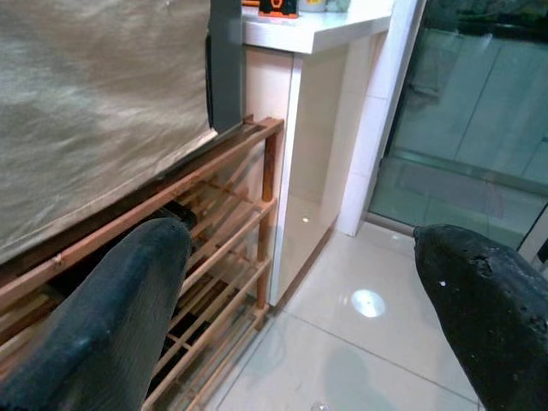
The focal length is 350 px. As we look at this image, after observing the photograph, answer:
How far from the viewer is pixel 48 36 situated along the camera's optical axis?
0.27 meters

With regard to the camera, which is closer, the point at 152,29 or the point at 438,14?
the point at 152,29

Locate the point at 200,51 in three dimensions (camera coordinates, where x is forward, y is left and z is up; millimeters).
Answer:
(424, 86, 185)

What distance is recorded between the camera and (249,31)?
59.3 centimetres

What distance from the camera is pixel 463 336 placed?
0.261ft

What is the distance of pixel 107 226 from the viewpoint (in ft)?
1.21

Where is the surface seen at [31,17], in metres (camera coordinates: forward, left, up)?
(0.255, 0.177, 0.136)

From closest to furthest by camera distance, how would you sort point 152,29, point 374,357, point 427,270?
point 427,270, point 152,29, point 374,357

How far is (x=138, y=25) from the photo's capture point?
0.33 m

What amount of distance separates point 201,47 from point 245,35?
0.674 ft

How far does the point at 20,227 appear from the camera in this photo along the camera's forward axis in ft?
0.96

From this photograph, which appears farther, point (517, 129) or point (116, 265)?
point (517, 129)

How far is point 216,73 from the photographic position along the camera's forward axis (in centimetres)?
46.8

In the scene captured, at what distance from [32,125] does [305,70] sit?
46.2 centimetres

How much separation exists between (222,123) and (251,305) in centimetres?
55.2

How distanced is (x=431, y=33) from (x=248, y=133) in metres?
0.75

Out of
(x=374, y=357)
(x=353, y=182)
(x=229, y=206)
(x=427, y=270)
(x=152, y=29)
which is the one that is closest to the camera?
(x=427, y=270)

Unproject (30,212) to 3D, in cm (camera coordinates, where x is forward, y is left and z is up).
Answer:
(29.7, 20.7, -0.9)

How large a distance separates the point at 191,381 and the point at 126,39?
762mm

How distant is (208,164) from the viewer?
1.627 ft

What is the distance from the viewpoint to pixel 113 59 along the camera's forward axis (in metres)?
0.32

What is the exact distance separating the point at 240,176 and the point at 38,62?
0.51 m

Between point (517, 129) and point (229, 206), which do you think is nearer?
point (229, 206)
